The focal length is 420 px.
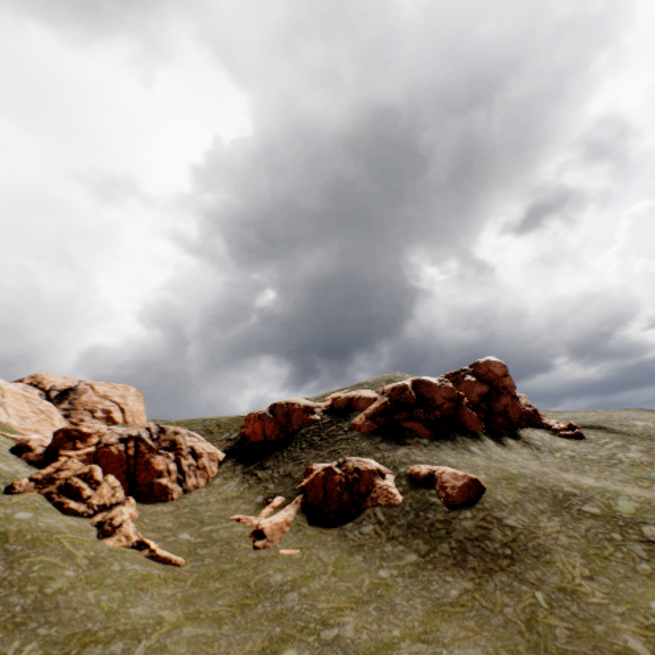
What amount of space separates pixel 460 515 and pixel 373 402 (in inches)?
619

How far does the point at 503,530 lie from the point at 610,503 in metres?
8.36

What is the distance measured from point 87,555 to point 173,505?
1003cm

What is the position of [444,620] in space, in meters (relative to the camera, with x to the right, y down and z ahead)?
(5.07, 12.74, 16.77)

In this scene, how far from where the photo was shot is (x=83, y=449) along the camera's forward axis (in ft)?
106

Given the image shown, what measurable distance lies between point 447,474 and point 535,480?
6.47 metres

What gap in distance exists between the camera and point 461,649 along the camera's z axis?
49.5 ft

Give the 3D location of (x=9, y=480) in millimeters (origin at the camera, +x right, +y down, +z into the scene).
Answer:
(-18978, 9448, 26232)

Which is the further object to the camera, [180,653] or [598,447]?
[598,447]

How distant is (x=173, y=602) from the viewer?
18.5 metres

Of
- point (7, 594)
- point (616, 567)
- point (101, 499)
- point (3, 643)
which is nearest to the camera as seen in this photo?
point (3, 643)

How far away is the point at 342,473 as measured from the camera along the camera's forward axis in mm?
28222

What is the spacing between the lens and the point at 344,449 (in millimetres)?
33418

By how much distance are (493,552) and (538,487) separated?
7.52 meters

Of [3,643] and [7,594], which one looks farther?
[7,594]

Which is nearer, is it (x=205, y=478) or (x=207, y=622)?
(x=207, y=622)

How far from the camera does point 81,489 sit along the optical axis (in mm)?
25125

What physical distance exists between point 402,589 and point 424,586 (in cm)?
111

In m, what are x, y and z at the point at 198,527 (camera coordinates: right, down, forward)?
(-8.11, 12.98, 26.55)

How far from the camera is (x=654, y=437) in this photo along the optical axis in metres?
52.0

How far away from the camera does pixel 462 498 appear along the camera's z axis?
80.0 feet

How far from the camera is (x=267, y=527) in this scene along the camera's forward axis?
990 inches

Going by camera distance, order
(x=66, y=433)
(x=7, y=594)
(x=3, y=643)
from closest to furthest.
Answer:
(x=3, y=643) < (x=7, y=594) < (x=66, y=433)
